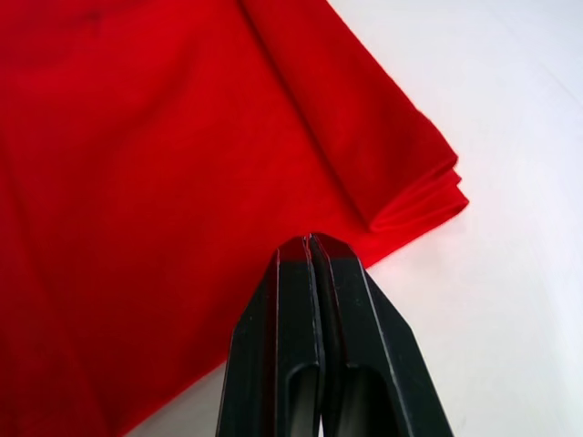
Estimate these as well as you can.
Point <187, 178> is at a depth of 0.120 m.
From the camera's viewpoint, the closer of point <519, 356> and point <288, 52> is point <519, 356>.
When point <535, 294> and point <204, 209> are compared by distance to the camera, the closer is point <204, 209>.
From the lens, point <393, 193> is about 0.110 m away.
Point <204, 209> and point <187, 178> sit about 0.014 m from each other.
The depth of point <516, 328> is 0.125 m.
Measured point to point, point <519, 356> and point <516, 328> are 0.010 m apart.
